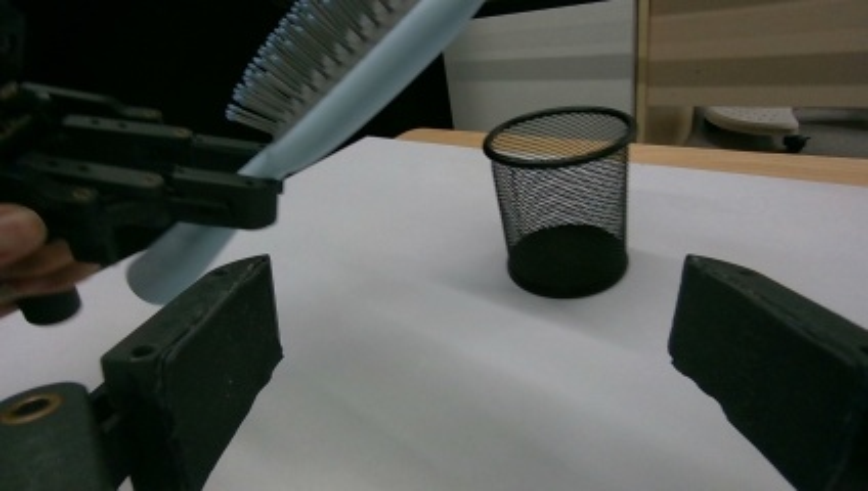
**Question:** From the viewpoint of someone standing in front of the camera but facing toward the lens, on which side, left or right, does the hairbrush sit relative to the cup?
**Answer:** right

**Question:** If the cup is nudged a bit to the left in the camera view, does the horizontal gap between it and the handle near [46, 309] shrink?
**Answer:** yes

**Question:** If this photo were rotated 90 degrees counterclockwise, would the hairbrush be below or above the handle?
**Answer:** above

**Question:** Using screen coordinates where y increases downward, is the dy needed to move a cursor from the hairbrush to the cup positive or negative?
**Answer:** positive

